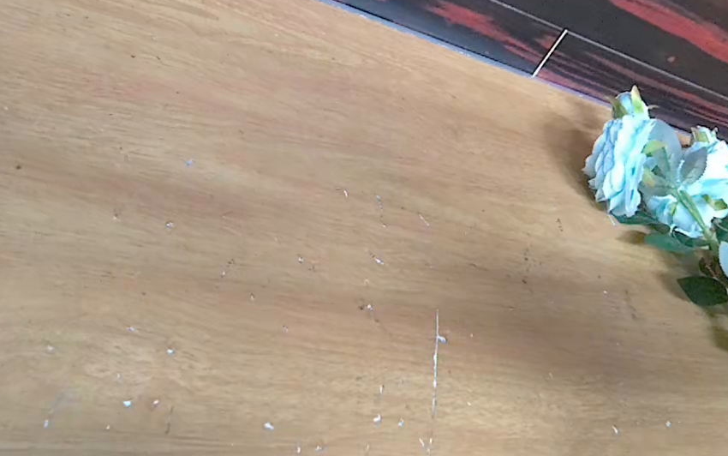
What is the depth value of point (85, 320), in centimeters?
The depth is 25.3 centimeters.
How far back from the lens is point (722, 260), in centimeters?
39.6 centimeters.
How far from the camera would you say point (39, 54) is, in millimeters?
It's about 329 millimeters away.
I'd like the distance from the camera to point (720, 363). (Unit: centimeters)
Somewhere near 39.8 centimeters.
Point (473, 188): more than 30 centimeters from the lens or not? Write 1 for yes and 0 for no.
1
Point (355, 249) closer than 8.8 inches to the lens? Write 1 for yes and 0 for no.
0
